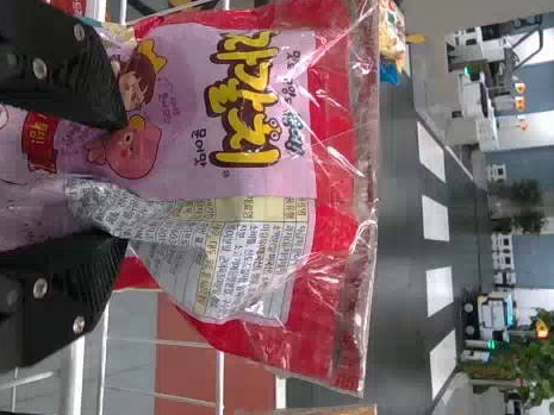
Operator: What's the depth of the spot at pixel (92,0) in this frame? Use feet. Leave out the unit.
Robot: 1.0
Operator: Find the distance between the spot at pixel (475,14) and the camera. Use feet. Leave out the unit.
Robot: 5.6
Operator: The spot at pixel (378,333): how much farther than the spot at pixel (415,31)? Use feet. Leave out the unit.
Robot: 6.4
Operator: What's the depth to the spot at pixel (386,190)? Use feet. Leave out the unit.
Robot: 13.9
